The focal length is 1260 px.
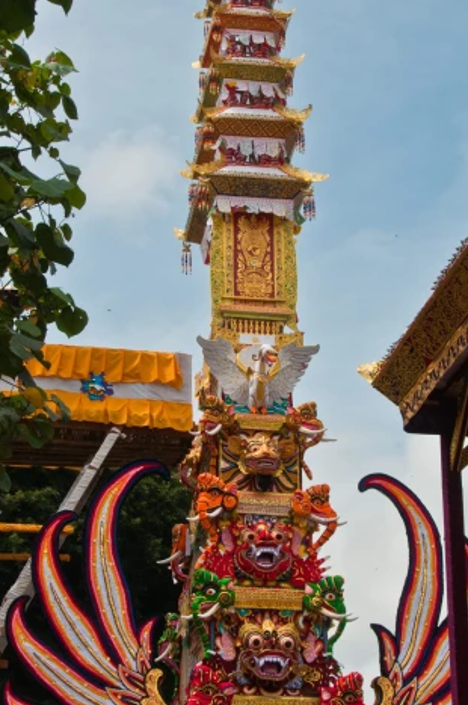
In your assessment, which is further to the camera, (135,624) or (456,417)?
(135,624)

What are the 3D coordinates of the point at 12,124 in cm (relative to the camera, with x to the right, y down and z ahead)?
(-109, -113, 623)

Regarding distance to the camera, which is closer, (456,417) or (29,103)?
(29,103)

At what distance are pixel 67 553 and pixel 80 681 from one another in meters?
9.05

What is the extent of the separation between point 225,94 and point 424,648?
10.7m

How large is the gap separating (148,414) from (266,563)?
4.95 metres

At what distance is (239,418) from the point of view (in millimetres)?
19411

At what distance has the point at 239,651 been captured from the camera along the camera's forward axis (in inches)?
683

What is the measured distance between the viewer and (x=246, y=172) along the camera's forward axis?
71.7ft

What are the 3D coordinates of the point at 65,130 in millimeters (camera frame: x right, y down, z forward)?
(-852, -1124, 6387)

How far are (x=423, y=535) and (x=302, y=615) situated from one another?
2.07 meters

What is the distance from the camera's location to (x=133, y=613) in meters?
17.1

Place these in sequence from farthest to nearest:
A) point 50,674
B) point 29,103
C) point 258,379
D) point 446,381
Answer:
point 258,379, point 50,674, point 446,381, point 29,103

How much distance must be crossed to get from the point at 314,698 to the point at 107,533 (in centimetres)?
359

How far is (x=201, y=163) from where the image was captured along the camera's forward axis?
78.5 ft

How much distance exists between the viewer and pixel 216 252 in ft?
70.2

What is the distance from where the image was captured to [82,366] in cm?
2227

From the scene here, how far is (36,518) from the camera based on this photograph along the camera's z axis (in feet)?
81.1

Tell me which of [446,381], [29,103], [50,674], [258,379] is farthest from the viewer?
[258,379]

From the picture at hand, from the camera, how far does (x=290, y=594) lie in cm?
1791

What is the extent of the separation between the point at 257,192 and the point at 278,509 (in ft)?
19.6

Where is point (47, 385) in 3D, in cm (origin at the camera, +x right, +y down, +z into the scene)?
(-323, 57, 2195)
